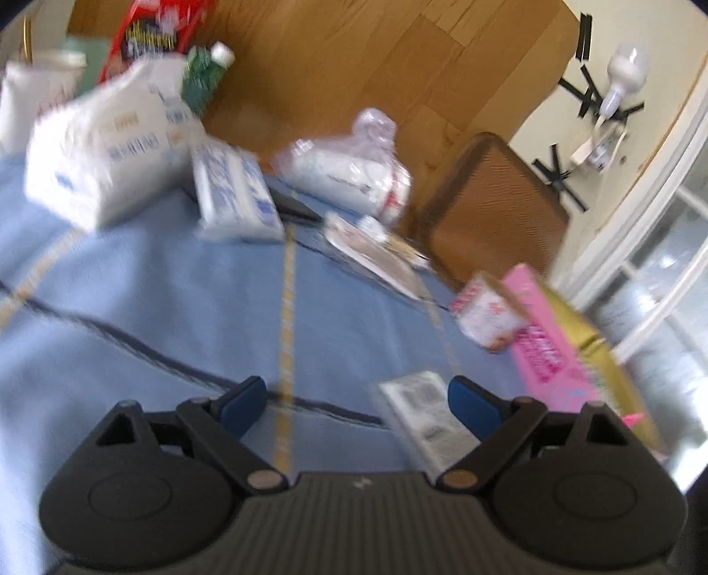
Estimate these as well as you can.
Question: How far does the camera sit from the spot at pixel 109,304? Tell me briefly.
Answer: Close to 129 millimetres.

Question: What distance is there between the spot at pixel 139,173 and the spot at pixel 109,304? Tell me briefly.
Answer: approx 92 millimetres

Question: Which is at a greater distance from the camera, the spot at pixel 388,406 or the spot at pixel 353,441? Answer in a sentence.
Answer: I'd go with the spot at pixel 388,406.

Question: Depth to the spot at pixel 410,235, please. Tell me briefly.
Answer: Close to 517 millimetres.

Question: For this image, determine the depth of the spot at pixel 555,120. Tell me briefly.
Answer: 470 millimetres from the camera.

Question: Let me know the depth of the spot at pixel 139,173. Answer in a sentence.
Answer: It's about 163 millimetres away.

Question: Quick one: depth of the spot at pixel 94,213? Tell me briefly.
Answer: 141 millimetres.

Question: What's the as-the-crow-flies distance from the spot at pixel 94,213 to the spot at pixel 410,235? Answer in a sentence.
Answer: I'd say 448 millimetres.

